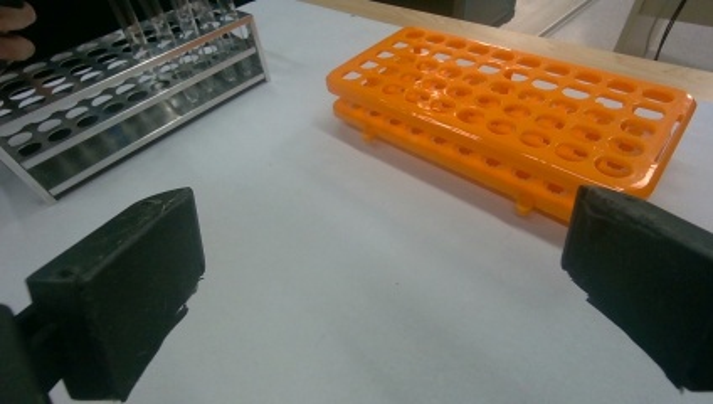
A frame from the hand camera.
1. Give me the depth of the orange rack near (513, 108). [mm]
Roughly 256 mm
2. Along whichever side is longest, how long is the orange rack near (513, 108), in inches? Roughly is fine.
Roughly 9 in
